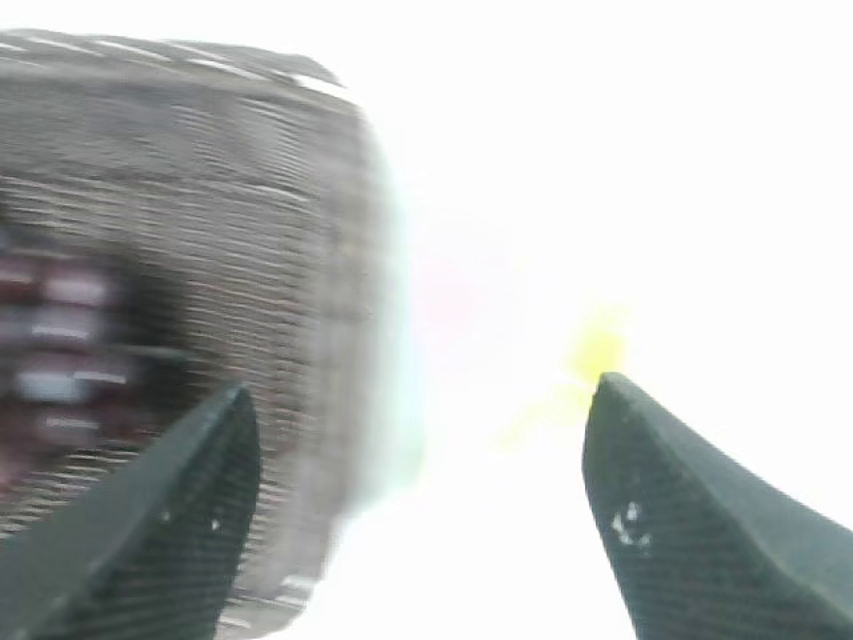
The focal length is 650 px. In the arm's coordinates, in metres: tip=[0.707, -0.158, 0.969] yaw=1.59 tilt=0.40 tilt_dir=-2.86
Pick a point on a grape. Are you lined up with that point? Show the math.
Grape: at (53, 335)
Going straight down, the gripper lands at: (458, 337)
Offset right in the picture ~ -0.167 m
Offset up in the picture ~ 0.005 m
Picture right, in the arm's axes = (cos(yaw), sin(yaw)) = (cos(1.59), sin(1.59)) = (-0.019, 1.000)
Picture up, in the arm's axes = (-sin(yaw), cos(yaw)) = (-1.000, -0.019)
Move = offset right * picture right + offset up * picture up = -0.167 * (-0.019, 1.000) + 0.005 * (-1.000, -0.019) = (-0.002, -0.167) m
New position = tip + move = (0.707, -0.158) + (-0.002, -0.167) = (0.705, -0.325) m
Length of the move = sqrt((-0.002)**2 + (-0.167)**2) = 0.167 m
Lined up (within 0.02 m)? 0.167 >= 0.02, so no
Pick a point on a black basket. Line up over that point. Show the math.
Black basket: at (240, 202)
Going straight down, the gripper lands at: (458, 337)
Offset right in the picture ~ -0.097 m
Offset up in the picture ~ 0.062 m
Picture right, in the arm's axes = (cos(yaw), sin(yaw)) = (cos(1.59), sin(1.59)) = (-0.019, 1.000)
Picture up, in the arm's axes = (-sin(yaw), cos(yaw)) = (-1.000, -0.019)
Move = offset right * picture right + offset up * picture up = -0.097 * (-0.019, 1.000) + 0.062 * (-1.000, -0.019) = (-0.060, -0.098) m
New position = tip + move = (0.707, -0.158) + (-0.060, -0.098) = (0.647, -0.256) m
Length of the move = sqrt((-0.060)**2 + (-0.098)**2) = 0.115 m
Lined up before the move (within 0.02 m)? 0.115 >= 0.02, so no
